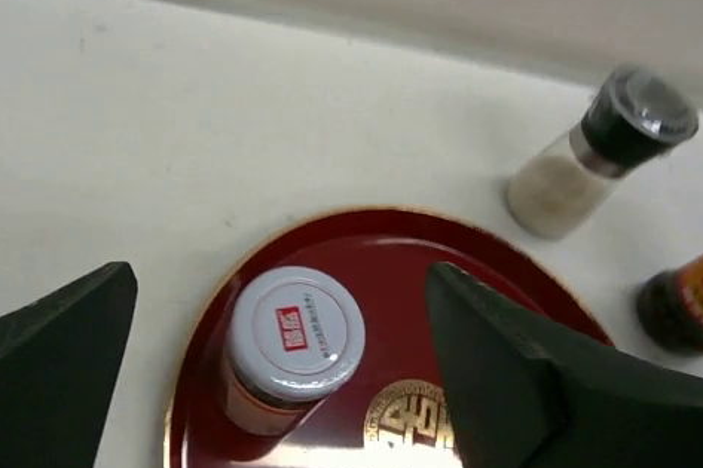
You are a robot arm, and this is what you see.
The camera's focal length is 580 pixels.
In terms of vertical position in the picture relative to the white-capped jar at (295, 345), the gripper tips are further up.
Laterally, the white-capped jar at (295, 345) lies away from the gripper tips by 0.005 m to the right.
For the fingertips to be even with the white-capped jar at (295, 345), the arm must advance 0.036 m.
